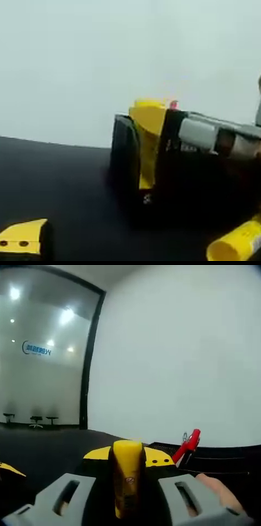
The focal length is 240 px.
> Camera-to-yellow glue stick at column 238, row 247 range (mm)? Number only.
141
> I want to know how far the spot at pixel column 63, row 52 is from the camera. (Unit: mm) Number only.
550
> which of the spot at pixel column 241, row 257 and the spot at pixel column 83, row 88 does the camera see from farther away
spot at pixel column 83, row 88
